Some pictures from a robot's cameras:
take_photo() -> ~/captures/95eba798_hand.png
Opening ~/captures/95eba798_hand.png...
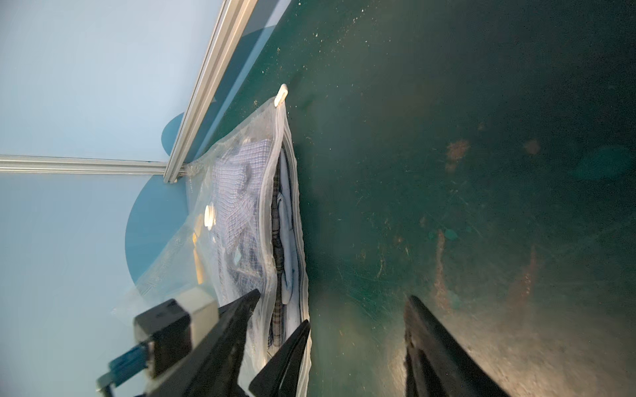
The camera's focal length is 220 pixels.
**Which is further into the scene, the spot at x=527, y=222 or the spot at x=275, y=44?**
spot at x=275, y=44

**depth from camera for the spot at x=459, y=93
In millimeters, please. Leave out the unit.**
167

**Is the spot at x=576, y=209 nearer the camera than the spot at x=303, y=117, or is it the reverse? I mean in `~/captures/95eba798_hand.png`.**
spot at x=576, y=209

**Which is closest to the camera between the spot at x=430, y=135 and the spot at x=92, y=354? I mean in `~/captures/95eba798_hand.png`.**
spot at x=430, y=135

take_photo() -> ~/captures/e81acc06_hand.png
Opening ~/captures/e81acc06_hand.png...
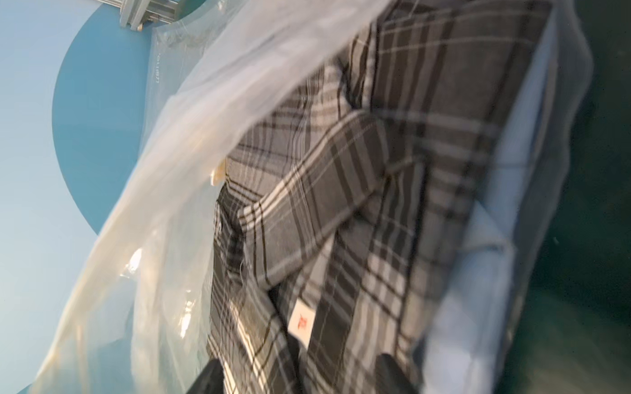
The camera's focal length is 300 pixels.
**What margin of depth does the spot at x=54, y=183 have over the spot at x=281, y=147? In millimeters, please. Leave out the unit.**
341

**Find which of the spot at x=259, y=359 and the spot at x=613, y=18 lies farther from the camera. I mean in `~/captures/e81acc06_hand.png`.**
spot at x=259, y=359

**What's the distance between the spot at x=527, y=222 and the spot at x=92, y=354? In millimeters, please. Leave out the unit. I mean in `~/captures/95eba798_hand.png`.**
944

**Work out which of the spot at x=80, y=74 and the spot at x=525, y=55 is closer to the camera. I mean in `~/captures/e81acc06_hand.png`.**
spot at x=525, y=55

